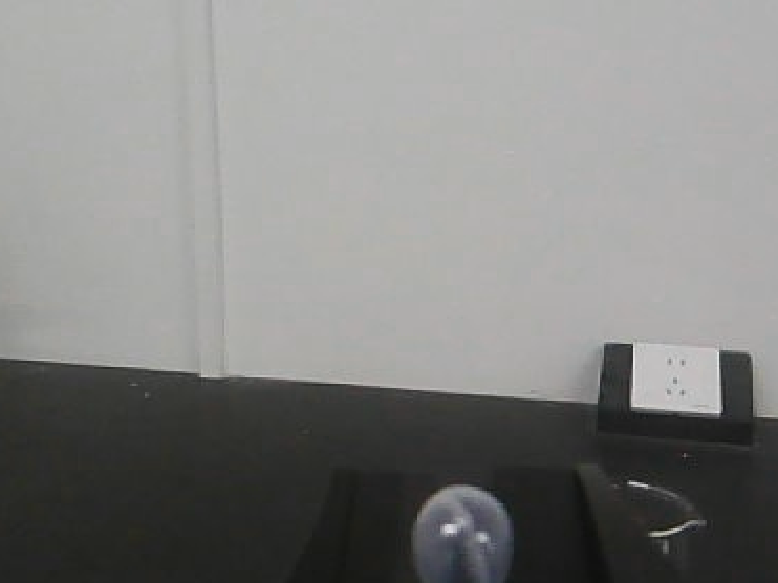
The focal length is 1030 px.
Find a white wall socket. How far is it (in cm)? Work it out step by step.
Location: (676, 380)
Edges: (633, 376), (721, 382)
Apparent span = sqrt((721 - 633)^2 + (382 - 376)^2) = 88 px
Actual span ≈ 8.5 cm
Distance = focal length * actual span / apparent span = 1030 * 8.5 / 88 = 99.5 cm
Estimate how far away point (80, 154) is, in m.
1.132
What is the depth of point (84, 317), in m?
1.172
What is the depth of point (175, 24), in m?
1.088
